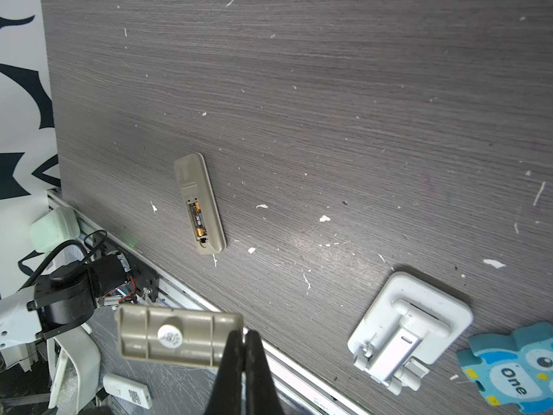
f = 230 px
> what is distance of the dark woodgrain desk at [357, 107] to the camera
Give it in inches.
approximately 9.0 in
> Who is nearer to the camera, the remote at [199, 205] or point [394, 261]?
point [394, 261]
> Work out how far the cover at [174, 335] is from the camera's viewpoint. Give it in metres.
approximately 0.094 m
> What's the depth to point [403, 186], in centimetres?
approximately 23.0 cm
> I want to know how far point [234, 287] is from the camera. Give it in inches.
approximately 13.3 in
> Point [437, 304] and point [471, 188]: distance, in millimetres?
approximately 97 mm
